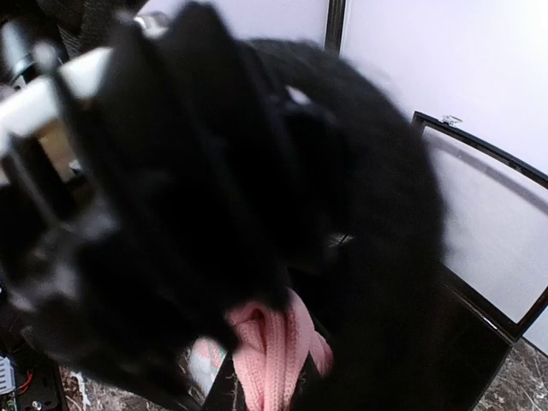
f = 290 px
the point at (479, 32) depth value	37.0 cm
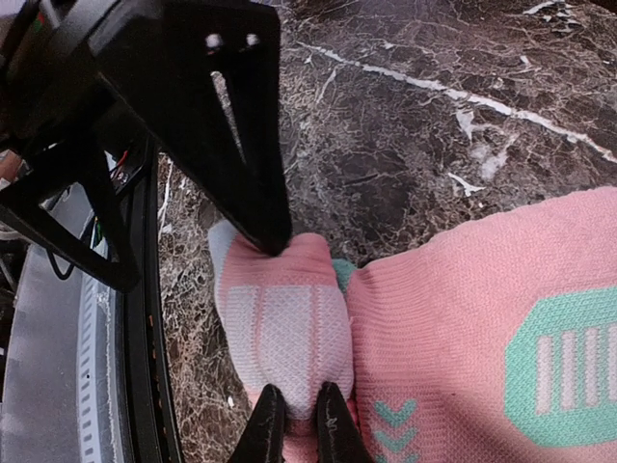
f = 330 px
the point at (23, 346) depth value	35.8 cm
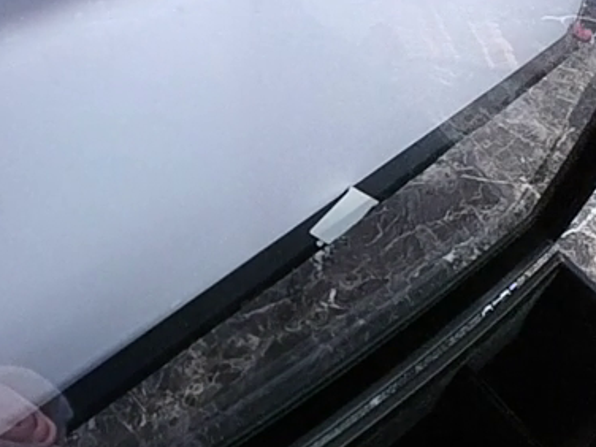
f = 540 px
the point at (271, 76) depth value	28.9 cm
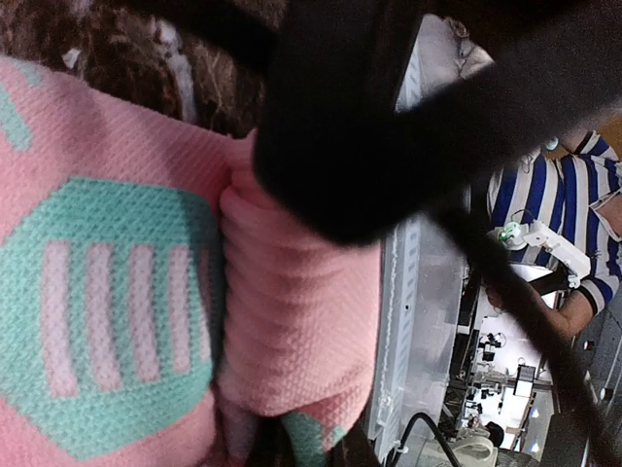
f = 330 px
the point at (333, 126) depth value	3.1 cm
